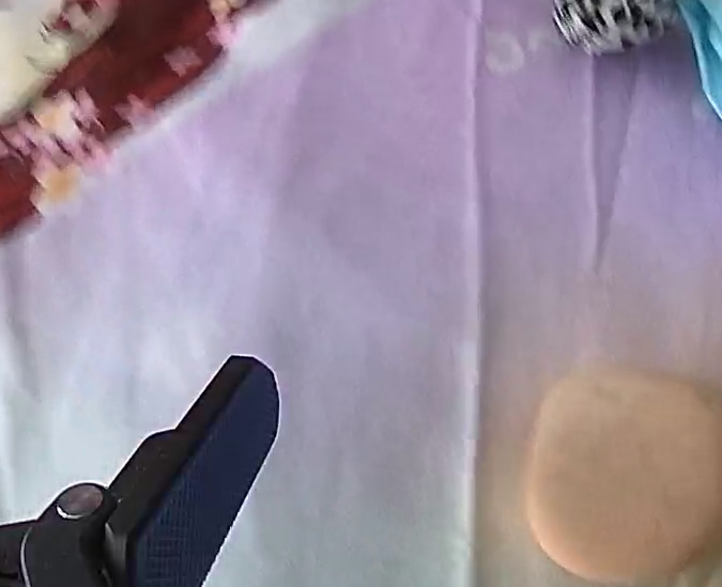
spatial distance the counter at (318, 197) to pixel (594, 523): 10.4 cm
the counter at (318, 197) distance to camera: 17.1 cm
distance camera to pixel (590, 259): 16.3 cm
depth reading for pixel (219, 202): 17.3 cm
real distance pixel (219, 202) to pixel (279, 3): 6.9 cm
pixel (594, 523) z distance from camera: 12.5 cm
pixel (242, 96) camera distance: 18.2 cm
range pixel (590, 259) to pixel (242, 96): 10.7 cm
